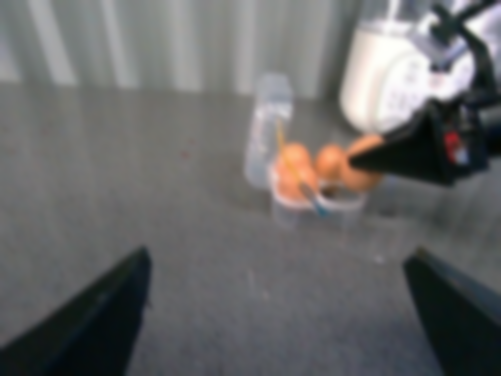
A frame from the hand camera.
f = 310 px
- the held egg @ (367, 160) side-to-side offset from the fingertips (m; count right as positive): 0.097
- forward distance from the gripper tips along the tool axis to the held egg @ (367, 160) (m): 0.179
